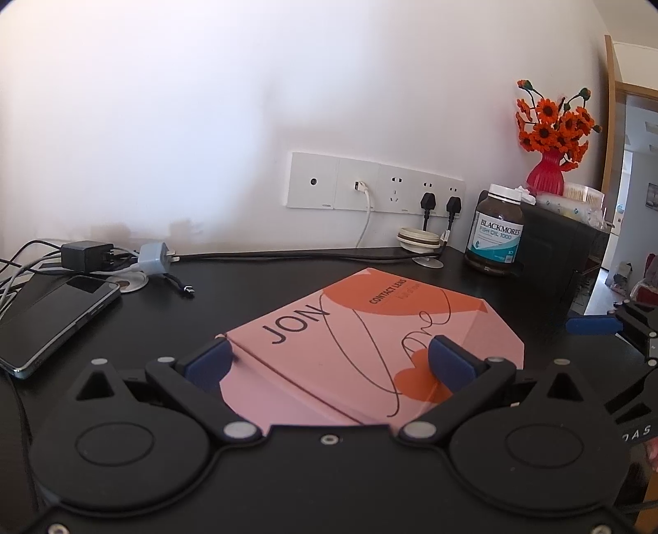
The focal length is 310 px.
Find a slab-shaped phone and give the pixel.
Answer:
(54, 321)

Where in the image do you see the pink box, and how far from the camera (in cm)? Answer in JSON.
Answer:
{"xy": [370, 341], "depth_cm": 16.2}

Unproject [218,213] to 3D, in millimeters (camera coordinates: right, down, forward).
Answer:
(-168, -84, 440)

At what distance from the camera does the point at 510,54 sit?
0.577 metres

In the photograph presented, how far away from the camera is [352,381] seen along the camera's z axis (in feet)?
0.435

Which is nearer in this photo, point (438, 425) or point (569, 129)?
point (438, 425)

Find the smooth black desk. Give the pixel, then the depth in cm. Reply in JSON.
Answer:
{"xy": [247, 288], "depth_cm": 35.5}

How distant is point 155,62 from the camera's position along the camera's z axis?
1.010ft

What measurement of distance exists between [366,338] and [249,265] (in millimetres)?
287

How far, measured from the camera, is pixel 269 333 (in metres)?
0.162

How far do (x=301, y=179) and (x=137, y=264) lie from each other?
282 mm

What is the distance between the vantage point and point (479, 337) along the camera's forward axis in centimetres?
17.7

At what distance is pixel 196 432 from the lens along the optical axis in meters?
0.055

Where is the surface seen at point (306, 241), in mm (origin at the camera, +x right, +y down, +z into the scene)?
(-39, -47, 523)

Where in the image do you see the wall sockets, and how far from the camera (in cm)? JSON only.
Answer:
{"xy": [376, 183], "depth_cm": 54.4}

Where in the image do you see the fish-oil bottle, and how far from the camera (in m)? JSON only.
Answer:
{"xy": [496, 234], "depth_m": 0.492}

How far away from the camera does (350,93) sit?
461 mm

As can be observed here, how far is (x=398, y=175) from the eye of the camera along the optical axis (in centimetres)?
55.8

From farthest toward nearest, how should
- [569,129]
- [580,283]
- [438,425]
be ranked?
[569,129]
[580,283]
[438,425]

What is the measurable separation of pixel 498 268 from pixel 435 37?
494mm

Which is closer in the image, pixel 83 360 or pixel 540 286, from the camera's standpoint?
pixel 83 360

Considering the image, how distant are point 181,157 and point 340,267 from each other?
0.946 feet
